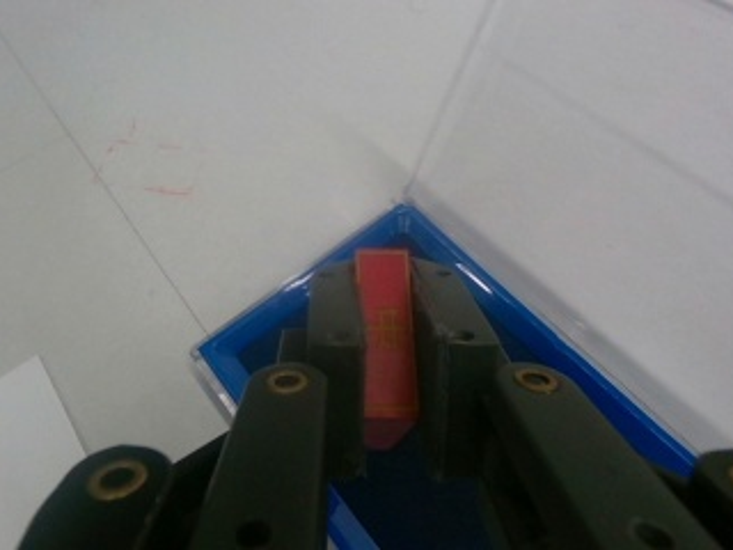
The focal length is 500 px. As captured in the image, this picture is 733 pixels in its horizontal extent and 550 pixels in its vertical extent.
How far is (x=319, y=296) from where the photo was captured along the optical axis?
9.4 cm

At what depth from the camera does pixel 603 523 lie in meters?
0.049

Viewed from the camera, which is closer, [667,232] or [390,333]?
[390,333]

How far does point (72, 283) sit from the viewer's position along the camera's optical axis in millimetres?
171

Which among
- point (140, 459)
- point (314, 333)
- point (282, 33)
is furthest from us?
point (282, 33)

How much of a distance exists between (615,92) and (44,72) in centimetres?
25.8

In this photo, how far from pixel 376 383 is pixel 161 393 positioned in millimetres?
92

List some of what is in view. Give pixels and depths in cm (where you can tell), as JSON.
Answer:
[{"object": "flat blue case", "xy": [548, 354], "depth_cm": 14.1}, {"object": "thin red slab", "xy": [385, 344], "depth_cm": 9.5}, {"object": "clear lid", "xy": [642, 173]}]

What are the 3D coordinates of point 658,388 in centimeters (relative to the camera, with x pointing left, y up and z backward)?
(-8.7, -3.4, -15.4)

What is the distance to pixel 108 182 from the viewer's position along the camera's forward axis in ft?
0.633

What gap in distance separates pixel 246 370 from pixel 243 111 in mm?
123

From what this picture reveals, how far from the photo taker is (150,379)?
154mm

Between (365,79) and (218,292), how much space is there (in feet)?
0.385

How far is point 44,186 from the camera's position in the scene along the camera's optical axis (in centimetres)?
19.2

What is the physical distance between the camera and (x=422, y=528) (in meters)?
0.121

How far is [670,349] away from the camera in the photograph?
0.160 m

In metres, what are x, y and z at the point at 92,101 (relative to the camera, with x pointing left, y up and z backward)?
(0.123, 0.078, -0.216)

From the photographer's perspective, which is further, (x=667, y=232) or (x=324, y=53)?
(x=324, y=53)
